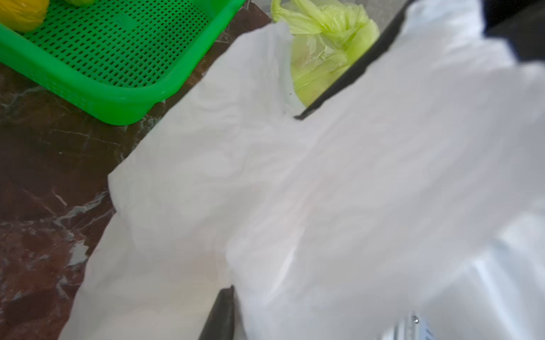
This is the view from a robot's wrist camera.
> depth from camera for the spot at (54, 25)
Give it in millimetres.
267 mm
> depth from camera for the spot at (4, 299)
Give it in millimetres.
169 mm
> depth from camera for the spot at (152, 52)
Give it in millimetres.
330 mm
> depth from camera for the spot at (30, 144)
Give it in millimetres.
214 mm
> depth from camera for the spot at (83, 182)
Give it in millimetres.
227 mm
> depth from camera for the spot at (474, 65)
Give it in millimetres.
52 mm
